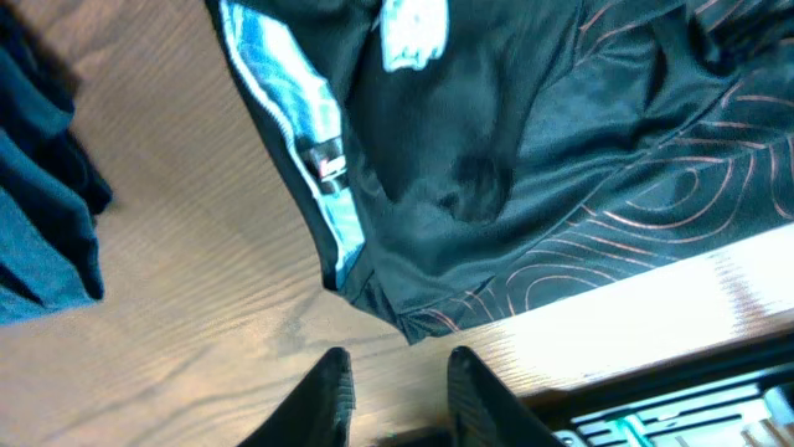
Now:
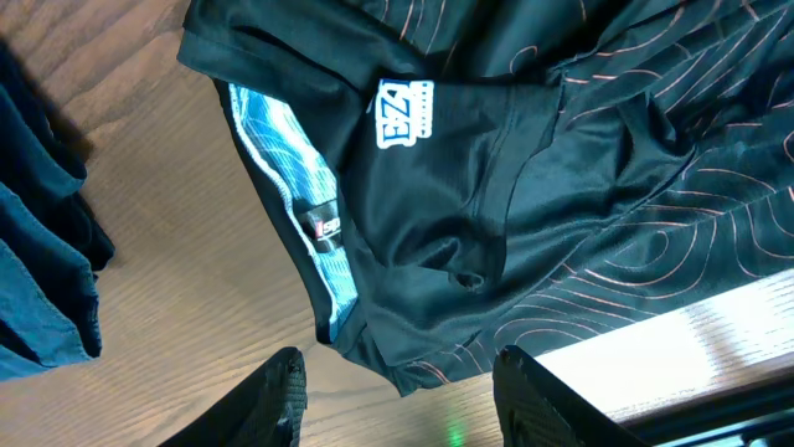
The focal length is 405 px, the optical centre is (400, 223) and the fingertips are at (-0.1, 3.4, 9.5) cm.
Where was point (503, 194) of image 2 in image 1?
[517, 122]
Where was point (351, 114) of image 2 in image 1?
[356, 35]
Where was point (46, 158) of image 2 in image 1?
[30, 90]
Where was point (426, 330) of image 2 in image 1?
[435, 277]
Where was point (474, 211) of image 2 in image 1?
[487, 145]
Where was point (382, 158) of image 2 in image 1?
[389, 84]
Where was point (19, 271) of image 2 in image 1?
[10, 209]
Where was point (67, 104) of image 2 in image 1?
[48, 30]
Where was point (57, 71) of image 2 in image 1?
out of view
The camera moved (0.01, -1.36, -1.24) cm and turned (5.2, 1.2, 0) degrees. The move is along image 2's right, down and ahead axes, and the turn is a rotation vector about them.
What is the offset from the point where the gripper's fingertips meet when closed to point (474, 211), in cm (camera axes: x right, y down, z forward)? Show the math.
Same point in image 1: (487, 145)
Lens distortion: small
Corrected for the turn = (487, 145) rotated by (-5.2, -1.2, 0) degrees = (477, 183)
Parallax in y = 183 − 211 = -28 px
Pixels from centre = 183 − 223 = -40 px
Depth = (focal length × move down − pixels from centre × move ahead) / parallax = (405 × (-1.36) − (-40) × (-1.24)) / (-28) = (-550.8 − 49.6) / (-28) = -600.4 / (-28) = 21.4 cm
Right of the camera = (x − centre x) × depth / focal length = (474 − 400) × 21.4 / 405 = 3.9 cm
Down from the camera = (y − centre y) × depth / focal length = (211 − 223) × 21.4 / 405 = -0.6 cm
Offset = (right, down, depth) − fingertips = (3.9, -0.6, 21.4) − (-0.1, 3.4, 9.5) = (4.0, -4.0, 11.9) cm
Would closing now pinch that exact spot? no
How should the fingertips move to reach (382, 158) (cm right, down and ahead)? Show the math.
Same point in image 1: (389, 84)
Lens distortion: small
Corrected for the turn = (389, 84) rotated by (-5.2, -1.2, 0) degrees = (381, 124)
Parallax in y = 124 − 158 = -34 px
Pixels from centre = 124 − 223 = -99 px
Depth = (focal length × move down − pixels from centre × move ahead) / parallax = (405 × (-1.36) − (-99) × (-1.24)) / (-34) = (-550.8 − 122.76) / (-34) = -673.56 / (-34) = 19.8 cm
Right of the camera = (x − centre x) × depth / focal length = (382 − 400) × 19.8 / 405 = -0.9 cm
Down from the camera = (y − centre y) × depth / focal length = (158 − 223) × 19.8 / 405 = -3.2 cm
Offset = (right, down, depth) − fingertips = (-0.9, -3.2, 19.8) − (-0.1, 3.4, 9.5) = (-0.8, -6.6, 10.3) cm
Would closing now pinch that exact spot? no
